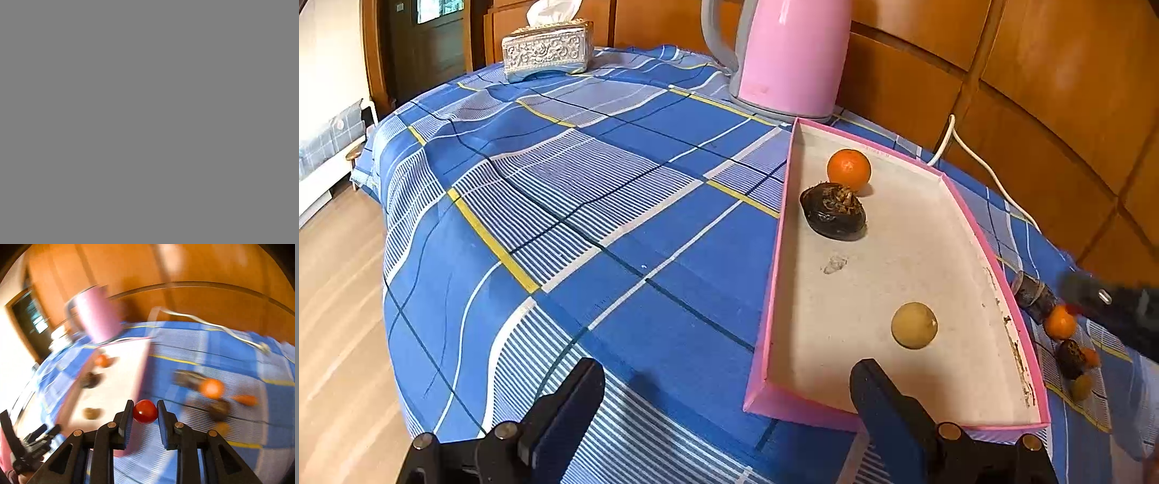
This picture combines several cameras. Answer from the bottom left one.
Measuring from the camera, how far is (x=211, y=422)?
152 millimetres

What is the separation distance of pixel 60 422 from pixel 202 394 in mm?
324

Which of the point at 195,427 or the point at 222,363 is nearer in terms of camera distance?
the point at 195,427

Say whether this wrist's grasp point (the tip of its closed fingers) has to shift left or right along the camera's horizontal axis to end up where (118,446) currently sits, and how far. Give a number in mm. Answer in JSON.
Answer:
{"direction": "left", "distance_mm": 19}

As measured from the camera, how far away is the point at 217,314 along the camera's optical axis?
0.31m

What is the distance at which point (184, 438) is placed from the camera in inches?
2.44

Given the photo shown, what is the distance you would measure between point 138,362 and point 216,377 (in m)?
0.19

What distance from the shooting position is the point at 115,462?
139 millimetres

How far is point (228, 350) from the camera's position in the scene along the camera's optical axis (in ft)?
0.79

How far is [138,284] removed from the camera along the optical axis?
0.36 m

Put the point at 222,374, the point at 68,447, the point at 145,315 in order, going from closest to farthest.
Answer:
the point at 68,447 < the point at 222,374 < the point at 145,315

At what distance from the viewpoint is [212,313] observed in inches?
12.57

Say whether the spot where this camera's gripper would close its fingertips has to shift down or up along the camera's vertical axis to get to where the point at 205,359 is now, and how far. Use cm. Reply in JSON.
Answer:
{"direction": "up", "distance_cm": 7.0}

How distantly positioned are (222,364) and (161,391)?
0.16 m

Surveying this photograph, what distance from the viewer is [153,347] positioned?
1.060 ft

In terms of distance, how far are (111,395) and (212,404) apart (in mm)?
200

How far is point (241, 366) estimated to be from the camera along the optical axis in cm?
20.0

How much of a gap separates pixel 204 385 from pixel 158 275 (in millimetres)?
401

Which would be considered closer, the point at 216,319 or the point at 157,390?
the point at 157,390

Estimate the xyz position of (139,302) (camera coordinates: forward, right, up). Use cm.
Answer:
(43.0, -2.6, 30.7)

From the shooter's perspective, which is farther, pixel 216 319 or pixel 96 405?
pixel 216 319

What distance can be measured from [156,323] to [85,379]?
0.34 meters

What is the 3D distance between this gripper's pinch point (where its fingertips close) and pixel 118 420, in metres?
0.05

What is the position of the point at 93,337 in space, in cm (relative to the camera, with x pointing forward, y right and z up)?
(41.2, -20.8, 14.3)

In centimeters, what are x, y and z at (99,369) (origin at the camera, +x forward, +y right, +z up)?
(31.7, -13.4, 1.0)

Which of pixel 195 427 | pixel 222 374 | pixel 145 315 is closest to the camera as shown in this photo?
pixel 195 427

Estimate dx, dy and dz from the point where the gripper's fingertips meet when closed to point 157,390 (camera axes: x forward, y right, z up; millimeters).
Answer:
(97, 23, 0)
